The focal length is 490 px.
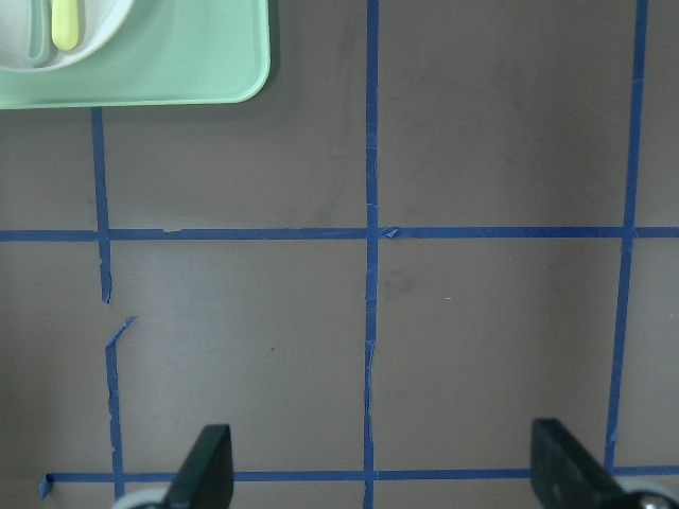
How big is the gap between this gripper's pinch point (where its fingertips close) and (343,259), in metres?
0.30

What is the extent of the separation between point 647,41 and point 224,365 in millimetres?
480

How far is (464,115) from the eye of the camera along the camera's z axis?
437mm

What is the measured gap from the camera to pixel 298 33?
0.42 meters

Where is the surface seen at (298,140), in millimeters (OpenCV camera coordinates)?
(-38, -103, 438)

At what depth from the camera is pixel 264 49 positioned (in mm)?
416

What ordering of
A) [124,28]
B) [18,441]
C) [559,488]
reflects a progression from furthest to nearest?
[18,441], [124,28], [559,488]

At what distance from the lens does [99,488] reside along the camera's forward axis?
1.578ft

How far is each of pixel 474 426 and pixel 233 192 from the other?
12.61 inches

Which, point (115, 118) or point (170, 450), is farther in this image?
point (170, 450)

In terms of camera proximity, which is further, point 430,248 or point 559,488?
point 430,248

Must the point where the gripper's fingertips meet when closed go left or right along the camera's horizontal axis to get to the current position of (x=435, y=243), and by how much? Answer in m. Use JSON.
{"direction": "right", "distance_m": 0.075}

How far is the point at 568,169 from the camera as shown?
0.45 meters

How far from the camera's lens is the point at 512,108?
0.44 m

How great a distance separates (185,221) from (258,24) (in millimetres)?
182

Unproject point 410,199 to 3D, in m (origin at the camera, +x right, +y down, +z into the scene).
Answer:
(0.063, -0.051, 0.447)

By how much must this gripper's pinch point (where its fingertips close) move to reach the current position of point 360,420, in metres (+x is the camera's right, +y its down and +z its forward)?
(0.006, 0.101, 0.316)

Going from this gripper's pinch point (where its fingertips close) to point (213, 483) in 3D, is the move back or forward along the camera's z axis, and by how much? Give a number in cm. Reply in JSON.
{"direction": "back", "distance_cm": 3.5}

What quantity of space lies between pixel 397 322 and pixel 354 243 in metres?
0.09

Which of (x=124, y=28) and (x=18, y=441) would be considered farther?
(x=18, y=441)

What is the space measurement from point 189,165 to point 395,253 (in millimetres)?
202

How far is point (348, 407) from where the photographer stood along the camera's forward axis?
0.47 m

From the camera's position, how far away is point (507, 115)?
43.8 centimetres

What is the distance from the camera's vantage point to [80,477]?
478 millimetres

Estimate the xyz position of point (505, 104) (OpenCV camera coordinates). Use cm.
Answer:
(14.6, -13.5, 43.6)

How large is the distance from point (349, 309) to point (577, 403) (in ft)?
0.79

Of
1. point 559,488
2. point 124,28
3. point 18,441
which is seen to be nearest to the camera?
point 559,488
